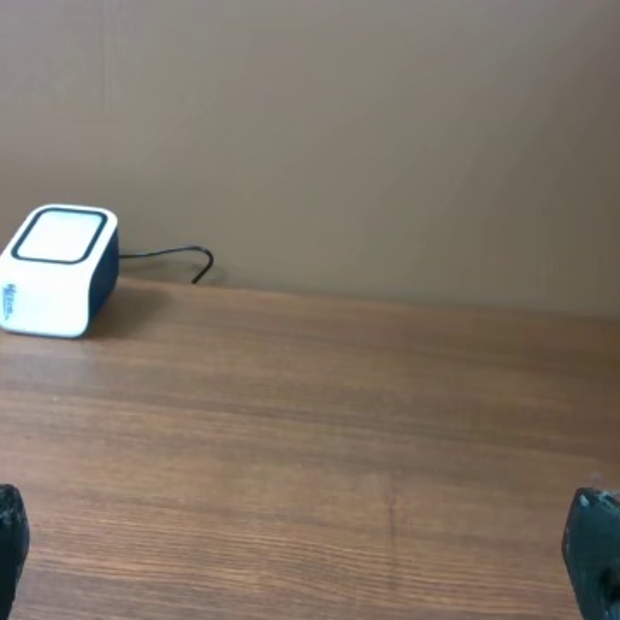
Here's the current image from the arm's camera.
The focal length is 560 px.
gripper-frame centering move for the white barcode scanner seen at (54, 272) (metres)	left by 0.214, then down by 0.103
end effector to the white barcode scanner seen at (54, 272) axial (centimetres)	38.2
